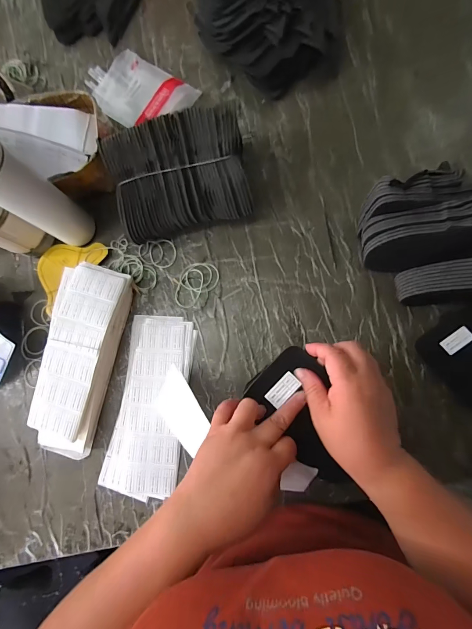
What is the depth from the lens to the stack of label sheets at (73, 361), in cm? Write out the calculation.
Edges: (103, 267), (51, 452)
Actual span parallel to the image plane ≈ 29.9 cm
Span in pixels = √((103 - 51)² + (452 - 267)²) = 192 px
Focal length ≈ 310 px
Distance from the camera = focal length × actual span / span in pixels = 310 × 29.9 / 192 = 48.3 cm
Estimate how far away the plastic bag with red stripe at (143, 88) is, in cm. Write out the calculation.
Edges: (85, 82), (201, 93)
Actual span parallel to the image plane ≈ 20.4 cm
Span in pixels = √((201 - 85)² + (93 - 82)²) = 117 px
Distance from the camera = focal length × actual span / span in pixels = 310 × 20.4 / 117 = 54.1 cm
